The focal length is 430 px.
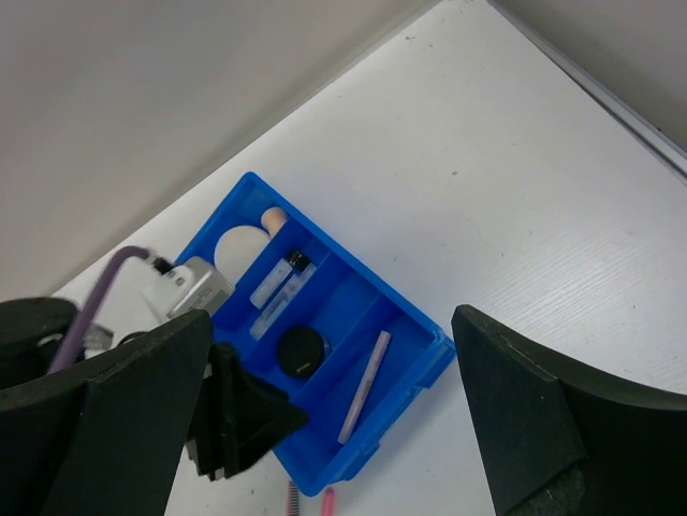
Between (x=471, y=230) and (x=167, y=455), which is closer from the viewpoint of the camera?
(x=167, y=455)

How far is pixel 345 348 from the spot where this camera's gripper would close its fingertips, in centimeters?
31.5

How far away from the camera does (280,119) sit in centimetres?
70.7

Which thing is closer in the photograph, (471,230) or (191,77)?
(471,230)

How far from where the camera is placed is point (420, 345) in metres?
0.458

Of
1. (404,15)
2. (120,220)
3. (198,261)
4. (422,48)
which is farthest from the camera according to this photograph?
(120,220)

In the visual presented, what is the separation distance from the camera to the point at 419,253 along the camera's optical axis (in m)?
0.500

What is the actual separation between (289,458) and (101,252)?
0.590m

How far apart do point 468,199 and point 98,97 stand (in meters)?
0.508

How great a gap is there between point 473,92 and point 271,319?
0.383 meters

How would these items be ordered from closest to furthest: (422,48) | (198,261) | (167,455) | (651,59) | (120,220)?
1. (167,455)
2. (198,261)
3. (651,59)
4. (422,48)
5. (120,220)

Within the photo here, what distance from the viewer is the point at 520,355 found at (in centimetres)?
9.5

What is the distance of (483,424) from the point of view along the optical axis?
117 millimetres

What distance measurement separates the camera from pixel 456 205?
19.62 inches

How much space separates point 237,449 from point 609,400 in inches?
11.14

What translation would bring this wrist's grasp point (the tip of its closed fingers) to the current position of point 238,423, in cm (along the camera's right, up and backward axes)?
(-7.1, -9.7, -15.4)

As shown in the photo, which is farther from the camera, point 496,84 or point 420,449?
point 496,84

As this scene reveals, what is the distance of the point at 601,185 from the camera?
434 mm

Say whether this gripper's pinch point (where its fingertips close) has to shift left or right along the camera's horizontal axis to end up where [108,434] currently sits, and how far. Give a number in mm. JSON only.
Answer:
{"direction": "left", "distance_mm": 45}

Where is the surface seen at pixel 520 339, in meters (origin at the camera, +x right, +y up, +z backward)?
(0.044, -0.020, -0.107)

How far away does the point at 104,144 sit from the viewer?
2.053 feet

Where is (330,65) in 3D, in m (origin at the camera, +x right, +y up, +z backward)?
(-0.025, 0.314, -0.677)

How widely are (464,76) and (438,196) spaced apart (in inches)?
6.84

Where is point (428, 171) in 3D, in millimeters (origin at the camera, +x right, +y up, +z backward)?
(104, 112, -530)

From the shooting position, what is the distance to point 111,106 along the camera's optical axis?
58.7cm

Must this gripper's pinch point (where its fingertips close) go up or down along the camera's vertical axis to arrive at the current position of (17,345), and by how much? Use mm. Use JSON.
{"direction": "down", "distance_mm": 24}

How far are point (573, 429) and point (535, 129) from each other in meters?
0.490
